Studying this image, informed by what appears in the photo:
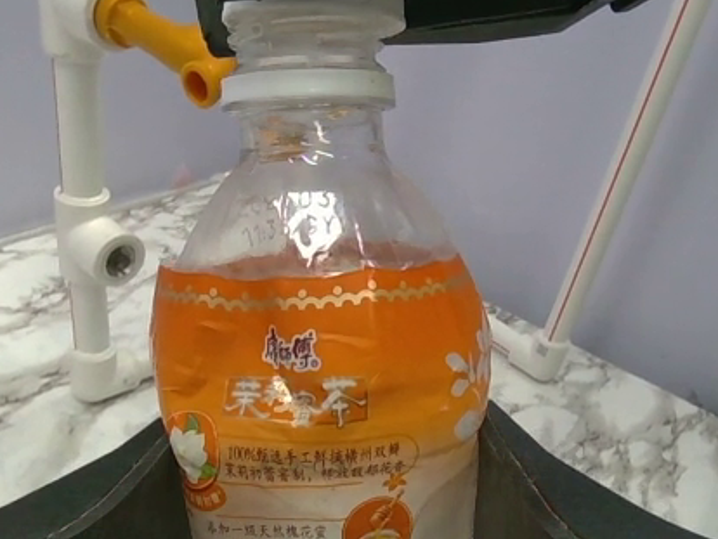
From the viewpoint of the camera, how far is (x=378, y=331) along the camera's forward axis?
0.336 feet

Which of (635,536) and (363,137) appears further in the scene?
(363,137)

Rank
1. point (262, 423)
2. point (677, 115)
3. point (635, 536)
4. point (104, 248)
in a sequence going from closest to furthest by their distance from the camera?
point (635, 536), point (262, 423), point (104, 248), point (677, 115)

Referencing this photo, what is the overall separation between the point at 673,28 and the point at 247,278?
510 millimetres

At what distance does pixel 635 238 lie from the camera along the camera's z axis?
0.72m

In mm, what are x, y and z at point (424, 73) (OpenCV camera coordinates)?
(75, -223, 800)

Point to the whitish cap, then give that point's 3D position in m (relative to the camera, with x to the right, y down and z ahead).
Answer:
(314, 26), at (-0.007, -0.038, 0.111)

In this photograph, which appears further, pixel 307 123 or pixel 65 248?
pixel 65 248

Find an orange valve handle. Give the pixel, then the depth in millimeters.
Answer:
(156, 44), 338 millimeters

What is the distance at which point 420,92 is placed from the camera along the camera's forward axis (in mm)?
811

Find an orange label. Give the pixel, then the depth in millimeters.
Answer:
(323, 337), 102 millimeters

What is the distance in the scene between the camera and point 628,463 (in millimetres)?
588

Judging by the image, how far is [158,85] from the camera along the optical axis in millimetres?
827

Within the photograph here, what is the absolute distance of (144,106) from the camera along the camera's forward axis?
82.1 centimetres

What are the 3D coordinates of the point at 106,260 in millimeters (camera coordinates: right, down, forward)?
(-164, -5, 445)

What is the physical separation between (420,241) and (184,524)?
0.07 meters

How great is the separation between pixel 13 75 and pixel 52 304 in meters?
0.23

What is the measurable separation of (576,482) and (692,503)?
55.5 centimetres

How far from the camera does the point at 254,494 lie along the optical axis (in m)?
0.10

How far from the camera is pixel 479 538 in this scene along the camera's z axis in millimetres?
123
